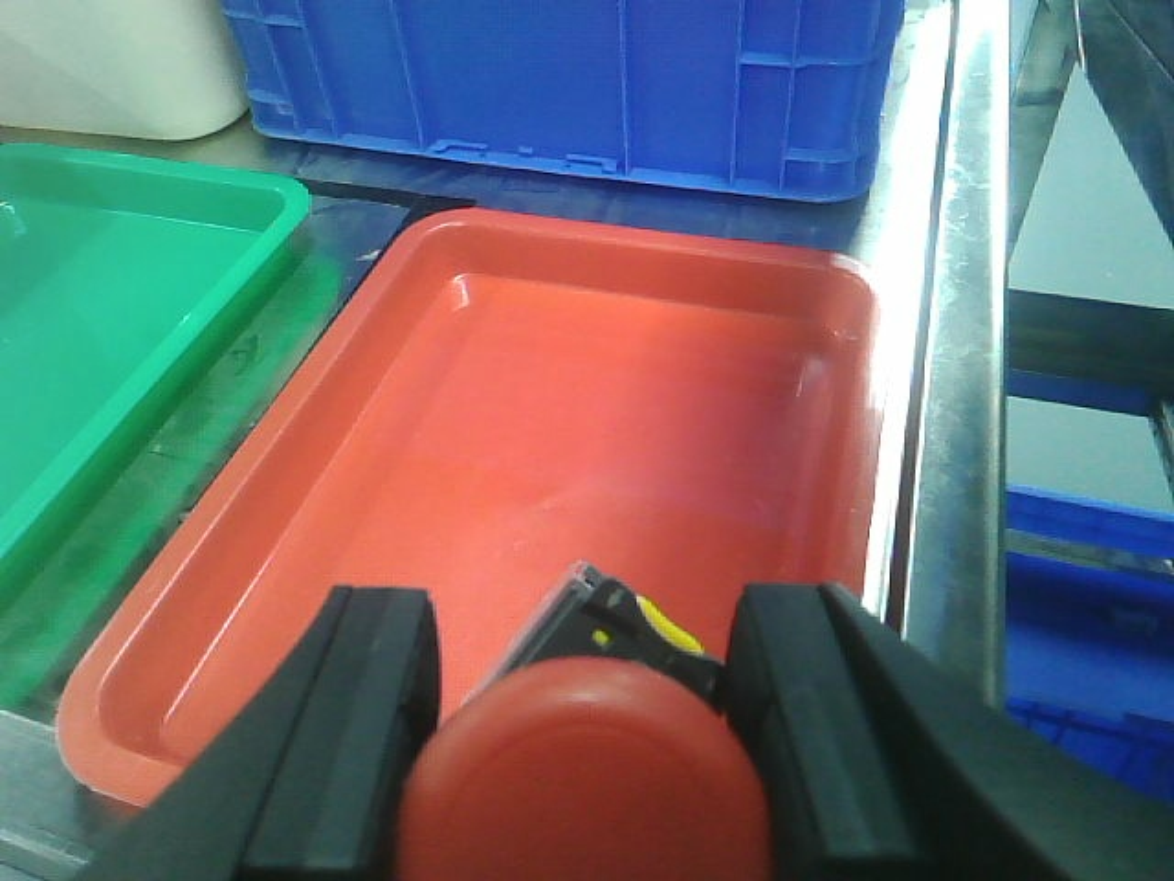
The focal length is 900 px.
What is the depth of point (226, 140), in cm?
63.2
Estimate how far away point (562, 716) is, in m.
0.09
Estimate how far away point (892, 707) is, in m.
0.09
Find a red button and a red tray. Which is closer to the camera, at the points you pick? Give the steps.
Red button: pixel (578, 771), depth ≈ 8.4 cm
Red tray: pixel (606, 384), depth ≈ 44.1 cm
Depths: 8.4 < 44.1
Closer to the camera: red button
